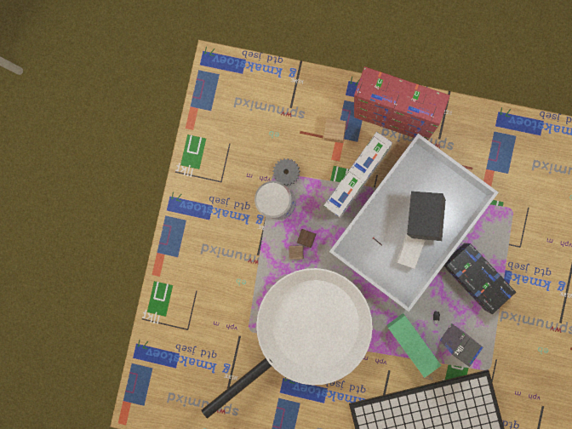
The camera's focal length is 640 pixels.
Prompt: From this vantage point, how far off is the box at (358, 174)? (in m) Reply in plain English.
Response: I'd estimate 1.29 metres.

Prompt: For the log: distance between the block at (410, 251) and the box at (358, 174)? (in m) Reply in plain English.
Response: That's roughly 0.19 metres.

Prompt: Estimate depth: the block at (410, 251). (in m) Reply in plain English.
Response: Maybe 1.31 metres.

